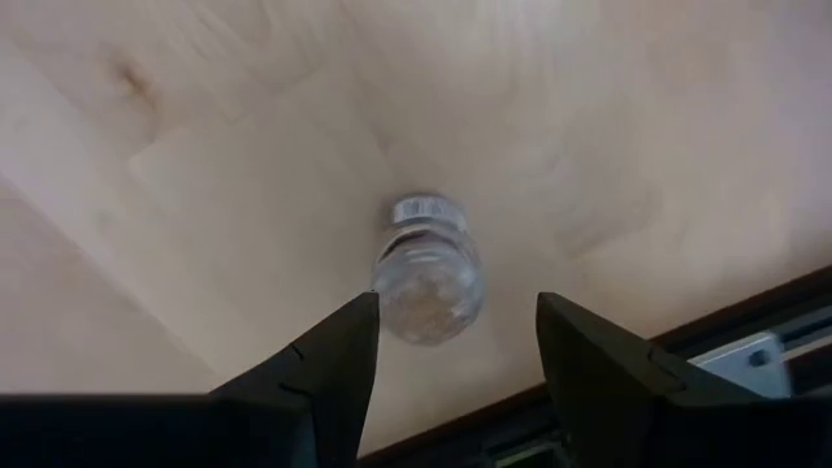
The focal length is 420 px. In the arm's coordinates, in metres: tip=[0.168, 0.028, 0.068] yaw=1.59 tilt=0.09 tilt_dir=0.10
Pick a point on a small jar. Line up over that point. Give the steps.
Small jar: at (429, 284)
Going straight down, the gripper lands at: (449, 249)
Error right in the image ≈ -0.006 m
Error up in the image ≈ -0.008 m
Image right, in the arm's axes = (cos(yaw), sin(yaw)) = (cos(1.59), sin(1.59)) = (-0.019, 1.000)
Image up, in the arm's axes = (-sin(yaw), cos(yaw)) = (-1.000, -0.019)
Move = error right × image right + error up × image up = -0.006 × (-0.019, 1.000) + (-0.008) × (-1.000, -0.019) = (0.008, -0.006) m
Goal = tip + move = (0.168, 0.028) + (0.008, -0.006) = (0.176, 0.022) m
Length of the move = √(0.008² + (-0.006)²) = 0.010 m
Already lined up (within 0.02 m)? 0.010 < 0.02, so yes
